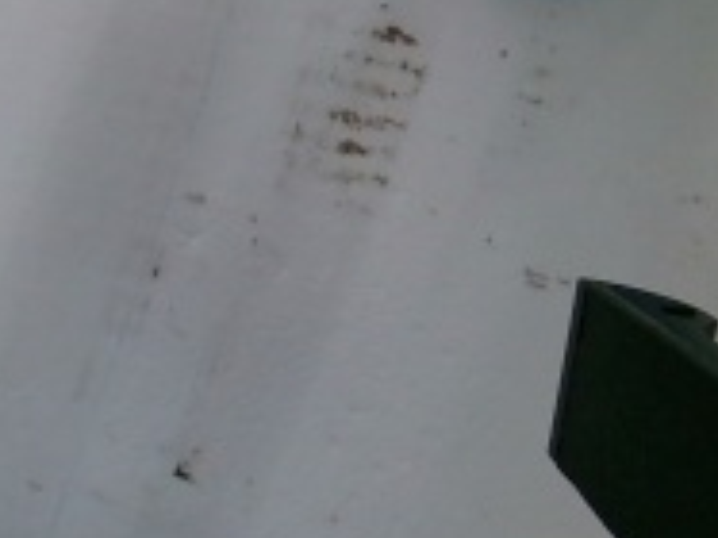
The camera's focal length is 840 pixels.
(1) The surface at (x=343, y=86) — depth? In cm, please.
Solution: About 32.1 cm.
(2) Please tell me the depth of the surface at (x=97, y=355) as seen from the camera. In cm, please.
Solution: About 30.3 cm.
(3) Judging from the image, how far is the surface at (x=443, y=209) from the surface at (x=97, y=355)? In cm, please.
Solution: About 13.8 cm.
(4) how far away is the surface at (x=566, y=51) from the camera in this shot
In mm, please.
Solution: About 326 mm.
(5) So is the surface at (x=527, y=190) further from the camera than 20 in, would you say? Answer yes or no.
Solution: No.
